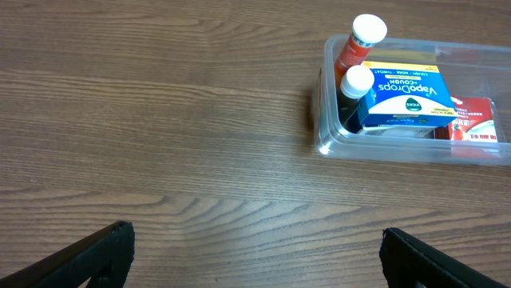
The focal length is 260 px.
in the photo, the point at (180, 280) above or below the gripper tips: below
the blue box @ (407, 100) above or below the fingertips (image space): above
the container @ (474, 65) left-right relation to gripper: right
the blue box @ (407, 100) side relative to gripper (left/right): right
